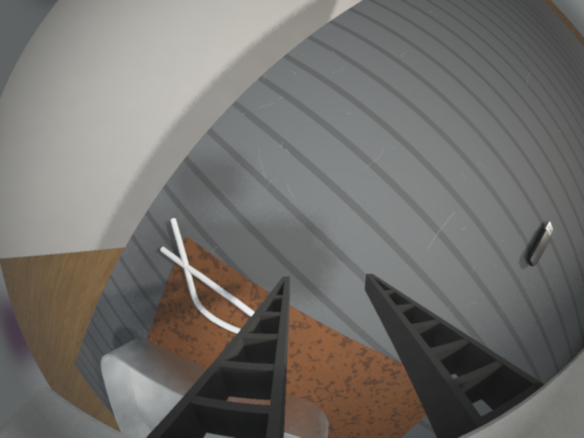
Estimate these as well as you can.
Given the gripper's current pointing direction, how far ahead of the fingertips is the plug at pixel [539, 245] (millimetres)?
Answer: 18 mm
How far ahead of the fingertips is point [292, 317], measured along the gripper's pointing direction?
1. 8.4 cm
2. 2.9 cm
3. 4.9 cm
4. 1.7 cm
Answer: 3
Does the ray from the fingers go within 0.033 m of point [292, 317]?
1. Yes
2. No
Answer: 2
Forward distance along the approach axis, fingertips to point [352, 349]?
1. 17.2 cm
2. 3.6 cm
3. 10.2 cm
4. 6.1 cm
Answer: 2
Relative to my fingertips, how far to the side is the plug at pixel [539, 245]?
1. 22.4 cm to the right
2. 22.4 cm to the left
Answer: 1
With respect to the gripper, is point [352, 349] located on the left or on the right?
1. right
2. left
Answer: 1
